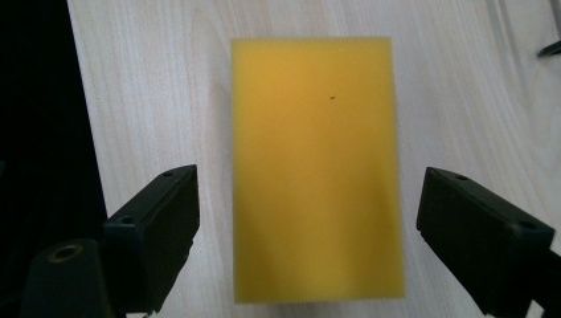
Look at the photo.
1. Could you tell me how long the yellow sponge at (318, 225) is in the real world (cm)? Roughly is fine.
11 centimeters
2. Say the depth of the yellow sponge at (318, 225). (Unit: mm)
116 millimeters
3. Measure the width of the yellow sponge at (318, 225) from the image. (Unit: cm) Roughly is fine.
7 centimeters
